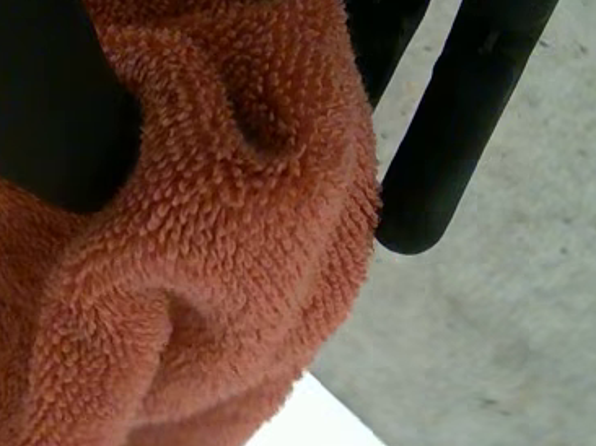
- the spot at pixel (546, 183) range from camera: 621mm
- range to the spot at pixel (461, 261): 648mm
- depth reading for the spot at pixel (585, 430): 633mm
